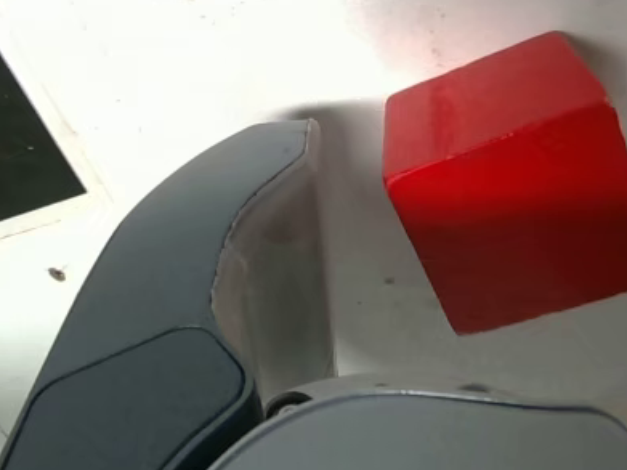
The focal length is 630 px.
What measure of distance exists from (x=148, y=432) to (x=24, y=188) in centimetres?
12.3

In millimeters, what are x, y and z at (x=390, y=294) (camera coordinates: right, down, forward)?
(21, 16, 176)

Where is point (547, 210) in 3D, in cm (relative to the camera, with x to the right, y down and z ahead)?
(4.0, -0.4, 10.8)

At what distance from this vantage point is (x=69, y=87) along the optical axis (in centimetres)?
15.1

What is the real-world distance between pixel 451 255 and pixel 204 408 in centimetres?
6.1

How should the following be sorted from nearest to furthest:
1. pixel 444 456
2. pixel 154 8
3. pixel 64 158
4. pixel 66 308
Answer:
pixel 444 456
pixel 154 8
pixel 64 158
pixel 66 308

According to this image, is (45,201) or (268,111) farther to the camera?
(45,201)

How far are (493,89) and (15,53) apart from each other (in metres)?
0.111

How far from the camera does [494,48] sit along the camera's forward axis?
0.441 feet

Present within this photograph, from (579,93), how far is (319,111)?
0.204 feet

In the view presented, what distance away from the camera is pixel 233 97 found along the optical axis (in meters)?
0.147

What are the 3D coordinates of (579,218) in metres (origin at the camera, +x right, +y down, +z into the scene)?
(0.046, -0.003, 0.108)

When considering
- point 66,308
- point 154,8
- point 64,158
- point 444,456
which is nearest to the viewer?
point 444,456

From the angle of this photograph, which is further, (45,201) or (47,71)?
(45,201)

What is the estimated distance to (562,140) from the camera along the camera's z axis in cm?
10.1

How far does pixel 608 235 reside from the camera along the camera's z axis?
0.109 m

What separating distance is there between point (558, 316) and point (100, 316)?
0.133m

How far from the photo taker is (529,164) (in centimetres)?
10.4

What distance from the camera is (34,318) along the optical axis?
7.72 inches

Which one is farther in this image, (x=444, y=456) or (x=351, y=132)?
(x=351, y=132)

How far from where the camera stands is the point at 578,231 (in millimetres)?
109

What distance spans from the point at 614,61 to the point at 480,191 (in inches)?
2.14

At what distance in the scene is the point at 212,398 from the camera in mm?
69
